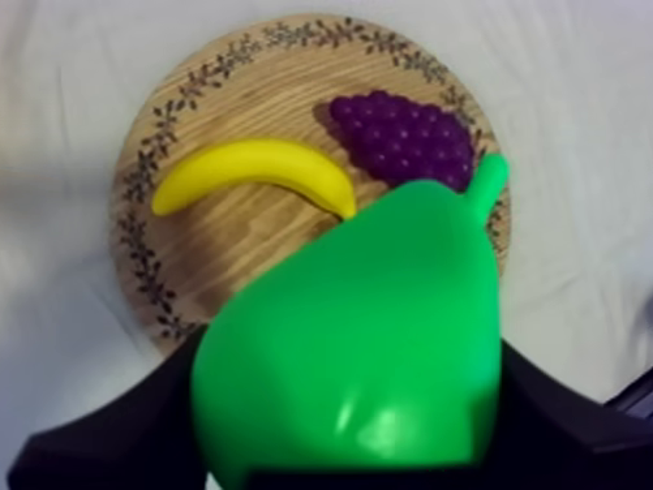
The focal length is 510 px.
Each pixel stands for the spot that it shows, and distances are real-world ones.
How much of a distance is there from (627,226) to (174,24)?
0.496 meters

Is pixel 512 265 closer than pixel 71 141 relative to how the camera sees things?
No

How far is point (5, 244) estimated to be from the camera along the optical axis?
357mm

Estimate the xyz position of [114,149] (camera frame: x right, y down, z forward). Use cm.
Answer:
(-17.2, -7.7, 37.7)

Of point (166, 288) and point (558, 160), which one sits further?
point (558, 160)

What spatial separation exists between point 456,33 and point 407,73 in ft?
0.250

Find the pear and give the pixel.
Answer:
[364,340]

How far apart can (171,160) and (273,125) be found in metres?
0.087

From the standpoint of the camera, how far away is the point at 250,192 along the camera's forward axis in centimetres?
40.0

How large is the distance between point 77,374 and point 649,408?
0.609 metres

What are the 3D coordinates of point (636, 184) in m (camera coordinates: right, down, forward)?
(0.345, -0.068, 0.482)

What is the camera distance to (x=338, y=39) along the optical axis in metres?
0.409

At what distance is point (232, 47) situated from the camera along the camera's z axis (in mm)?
387

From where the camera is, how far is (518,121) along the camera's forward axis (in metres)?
0.451

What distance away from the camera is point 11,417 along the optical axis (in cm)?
35.3

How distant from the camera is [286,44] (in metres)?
0.399

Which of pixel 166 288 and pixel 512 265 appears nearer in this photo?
pixel 166 288

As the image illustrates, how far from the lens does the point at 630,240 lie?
48.0 centimetres
